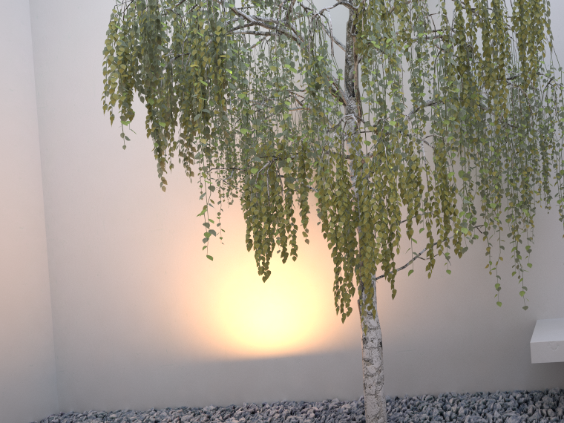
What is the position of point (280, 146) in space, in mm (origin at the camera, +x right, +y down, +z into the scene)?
(-6, -256, 2596)

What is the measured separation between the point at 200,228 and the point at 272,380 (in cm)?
108

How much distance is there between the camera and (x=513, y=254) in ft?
11.3

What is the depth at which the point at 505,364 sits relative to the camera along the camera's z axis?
3.46 m

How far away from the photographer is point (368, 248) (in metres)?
2.11

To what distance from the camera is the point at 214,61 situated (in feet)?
8.30

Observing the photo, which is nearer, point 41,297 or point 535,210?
point 535,210

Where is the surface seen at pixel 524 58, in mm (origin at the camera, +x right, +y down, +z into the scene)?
(1032, -693, 2640)

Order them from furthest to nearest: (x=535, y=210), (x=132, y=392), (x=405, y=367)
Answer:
1. (x=132, y=392)
2. (x=405, y=367)
3. (x=535, y=210)

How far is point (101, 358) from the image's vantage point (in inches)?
182

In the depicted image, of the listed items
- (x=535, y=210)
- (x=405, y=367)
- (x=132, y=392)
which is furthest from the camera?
(x=132, y=392)

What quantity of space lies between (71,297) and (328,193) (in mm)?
2965

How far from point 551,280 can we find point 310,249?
4.91 ft

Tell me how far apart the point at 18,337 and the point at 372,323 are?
241cm

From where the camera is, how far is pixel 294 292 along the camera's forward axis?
4042 mm

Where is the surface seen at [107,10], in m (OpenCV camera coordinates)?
(-1.09, -1.30, 4.63)

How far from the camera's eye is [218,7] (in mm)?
2537

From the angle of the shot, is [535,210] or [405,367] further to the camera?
[405,367]

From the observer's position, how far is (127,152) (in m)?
4.56

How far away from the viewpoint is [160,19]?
2.55 meters

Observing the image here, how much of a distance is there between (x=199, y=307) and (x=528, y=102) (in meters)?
2.53

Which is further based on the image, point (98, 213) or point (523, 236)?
point (98, 213)

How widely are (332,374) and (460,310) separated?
2.94ft
